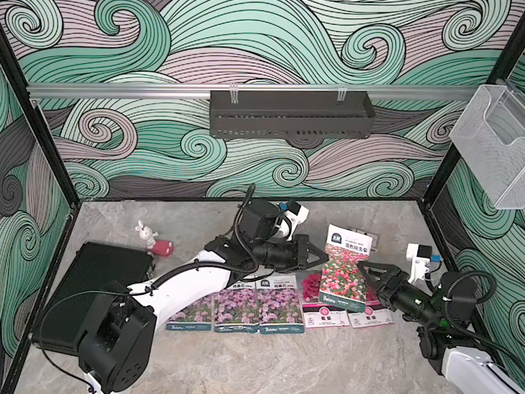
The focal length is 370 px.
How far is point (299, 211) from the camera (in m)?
0.79
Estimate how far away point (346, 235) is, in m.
0.83
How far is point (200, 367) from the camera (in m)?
0.88
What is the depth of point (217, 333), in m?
0.93
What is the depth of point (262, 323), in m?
0.94
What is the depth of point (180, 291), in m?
0.55
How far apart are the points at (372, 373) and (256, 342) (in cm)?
27.9
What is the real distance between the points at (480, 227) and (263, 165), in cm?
63.8
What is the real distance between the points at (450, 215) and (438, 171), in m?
0.14
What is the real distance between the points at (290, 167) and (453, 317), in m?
0.68
